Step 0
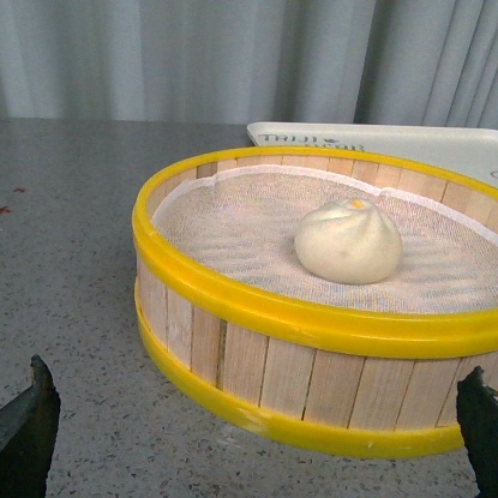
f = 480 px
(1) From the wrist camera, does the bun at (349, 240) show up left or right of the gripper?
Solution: right
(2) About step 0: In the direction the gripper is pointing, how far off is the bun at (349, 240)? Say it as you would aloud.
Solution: six inches
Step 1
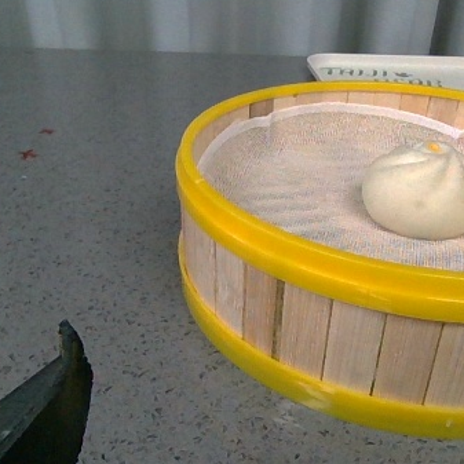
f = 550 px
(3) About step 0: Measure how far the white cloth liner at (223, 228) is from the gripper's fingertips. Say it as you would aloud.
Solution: nine inches
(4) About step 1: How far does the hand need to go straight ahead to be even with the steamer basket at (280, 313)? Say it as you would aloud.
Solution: three inches
